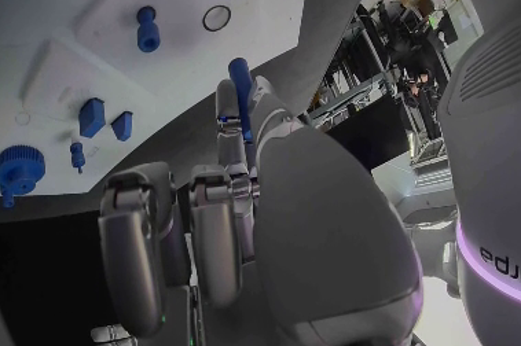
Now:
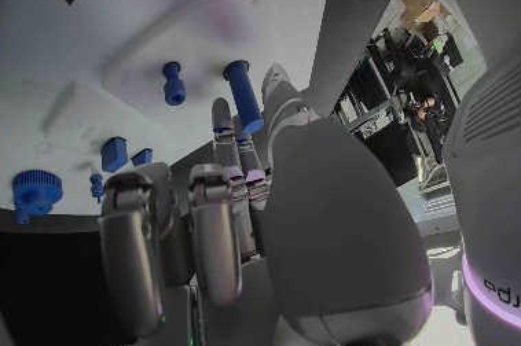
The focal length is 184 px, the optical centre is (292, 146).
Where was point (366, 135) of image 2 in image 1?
[358, 107]
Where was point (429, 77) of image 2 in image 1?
[423, 53]
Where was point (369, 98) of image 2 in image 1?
[361, 70]
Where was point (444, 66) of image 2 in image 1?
[439, 43]
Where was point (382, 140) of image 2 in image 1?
[375, 113]
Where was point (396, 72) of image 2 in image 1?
[390, 45]
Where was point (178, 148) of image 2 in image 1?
[160, 113]
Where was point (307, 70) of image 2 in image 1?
[295, 25]
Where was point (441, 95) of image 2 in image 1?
[435, 72]
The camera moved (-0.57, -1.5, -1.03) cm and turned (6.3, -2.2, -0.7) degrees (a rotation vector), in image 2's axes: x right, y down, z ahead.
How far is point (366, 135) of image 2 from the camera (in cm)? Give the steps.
Match in image 1: (358, 107)
Lens distortion: too large to triangulate
Depth ≈ 134.7 cm
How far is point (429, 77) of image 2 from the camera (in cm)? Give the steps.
Match in image 1: (423, 53)
Lens distortion: too large to triangulate
Depth ≈ 216.2 cm
